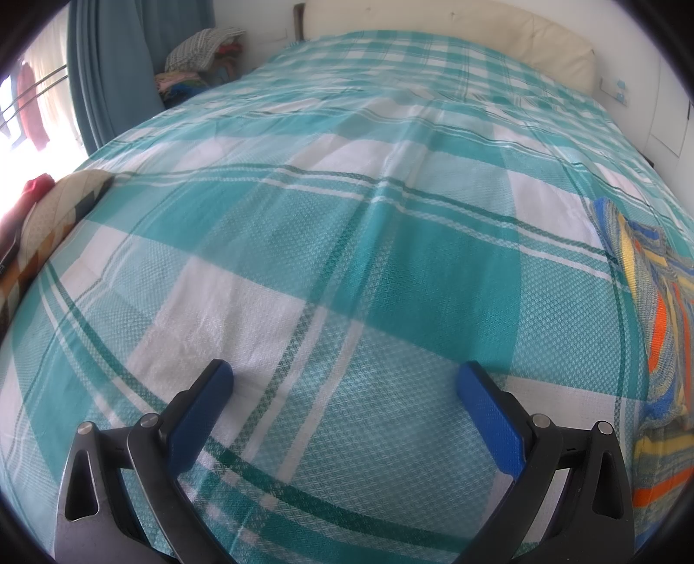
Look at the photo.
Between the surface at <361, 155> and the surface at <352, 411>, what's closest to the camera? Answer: the surface at <352, 411>
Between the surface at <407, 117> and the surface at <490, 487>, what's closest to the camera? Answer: the surface at <490, 487>
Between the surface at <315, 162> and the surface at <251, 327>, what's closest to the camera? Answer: the surface at <251, 327>
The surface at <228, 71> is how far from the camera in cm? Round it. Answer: approximately 123 centimetres
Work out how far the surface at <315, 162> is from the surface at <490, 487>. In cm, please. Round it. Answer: approximately 21 centimetres
